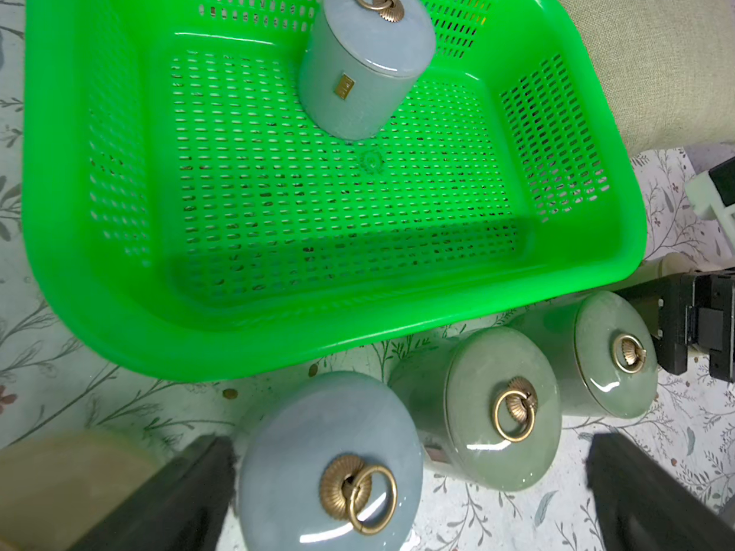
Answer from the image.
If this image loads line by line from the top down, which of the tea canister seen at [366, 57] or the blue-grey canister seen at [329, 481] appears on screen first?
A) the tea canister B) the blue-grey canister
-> A
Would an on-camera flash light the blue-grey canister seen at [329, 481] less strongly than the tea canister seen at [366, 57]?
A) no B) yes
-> A
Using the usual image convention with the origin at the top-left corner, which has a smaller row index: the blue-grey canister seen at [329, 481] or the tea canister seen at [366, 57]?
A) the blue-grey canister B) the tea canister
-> B
